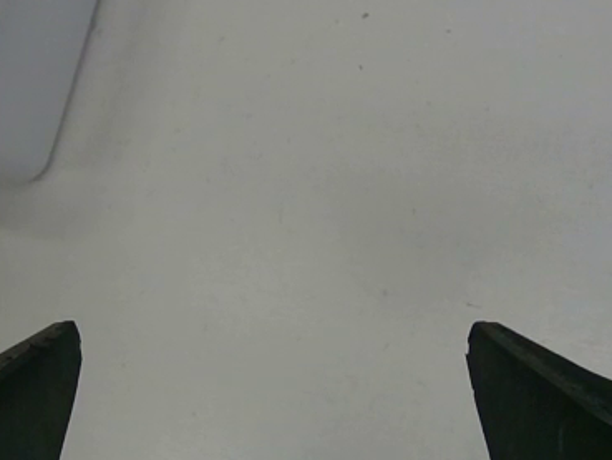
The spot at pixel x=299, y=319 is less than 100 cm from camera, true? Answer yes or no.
Yes
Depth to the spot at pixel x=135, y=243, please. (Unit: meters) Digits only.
0.547
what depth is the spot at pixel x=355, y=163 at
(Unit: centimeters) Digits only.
50.8
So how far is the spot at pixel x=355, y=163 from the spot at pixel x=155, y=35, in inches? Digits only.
9.3
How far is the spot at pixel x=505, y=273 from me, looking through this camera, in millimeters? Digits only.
455
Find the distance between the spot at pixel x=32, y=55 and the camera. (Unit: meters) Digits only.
0.530
